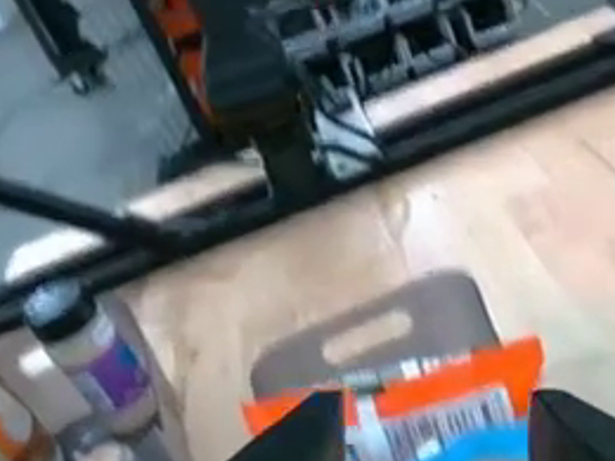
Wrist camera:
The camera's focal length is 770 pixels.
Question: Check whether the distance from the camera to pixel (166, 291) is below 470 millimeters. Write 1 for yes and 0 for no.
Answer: 0

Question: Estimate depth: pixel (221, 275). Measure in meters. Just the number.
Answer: 0.704

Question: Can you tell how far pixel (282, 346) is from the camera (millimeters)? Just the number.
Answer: 463

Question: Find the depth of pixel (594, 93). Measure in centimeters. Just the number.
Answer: 71.1

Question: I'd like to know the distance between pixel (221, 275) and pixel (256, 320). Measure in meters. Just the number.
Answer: 0.094

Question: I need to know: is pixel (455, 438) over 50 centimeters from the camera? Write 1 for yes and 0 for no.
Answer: 0

